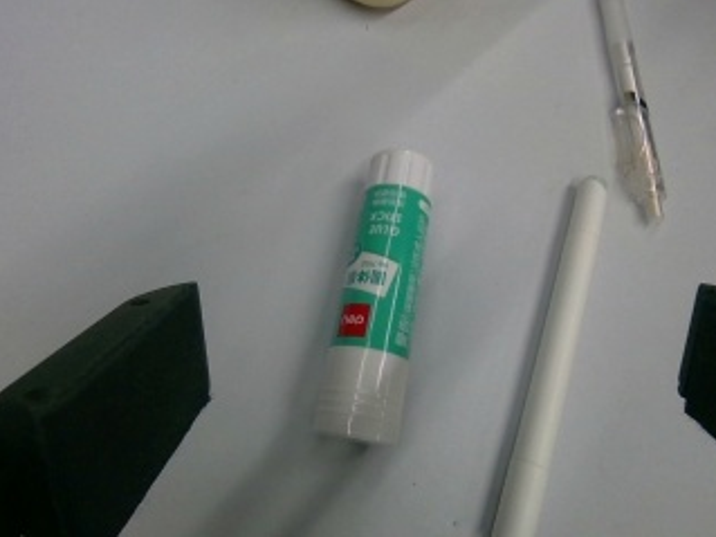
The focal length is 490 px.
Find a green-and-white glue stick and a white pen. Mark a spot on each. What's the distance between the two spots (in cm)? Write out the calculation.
Green-and-white glue stick: pixel (378, 295), depth ~ 15.4 cm
White pen: pixel (555, 353), depth ~ 17.7 cm
Gap across the image ~ 6.7 cm
Depth gap = 17.7 - 15.4 = 2.3 cm
Distance = sqrt(gap across the image**2 + depth gap**2) = sqrt(6.7**2 + 2.3**2) = 7.1 cm
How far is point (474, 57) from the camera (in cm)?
23.0
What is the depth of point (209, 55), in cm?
20.0
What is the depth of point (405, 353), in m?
0.155
